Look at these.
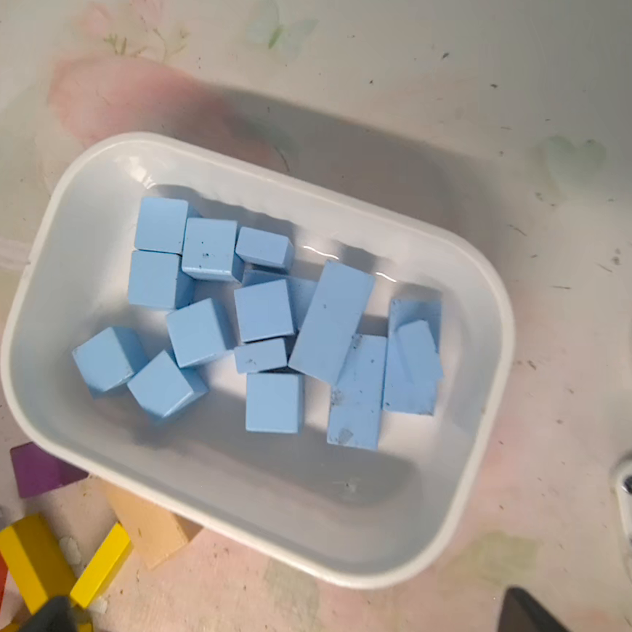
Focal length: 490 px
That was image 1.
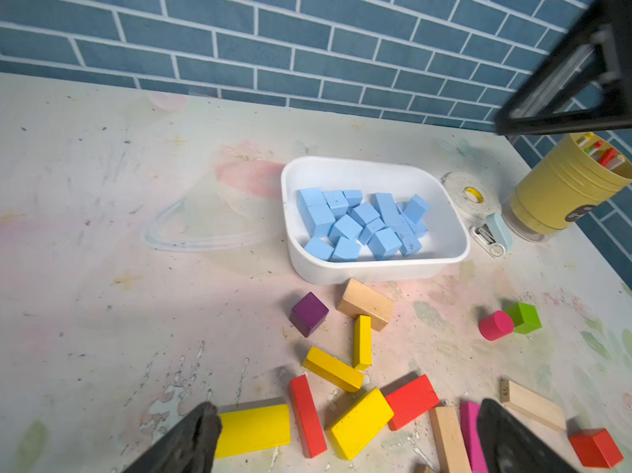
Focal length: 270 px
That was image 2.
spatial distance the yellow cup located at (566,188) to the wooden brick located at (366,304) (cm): 37.3
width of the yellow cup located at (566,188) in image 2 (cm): 10.9
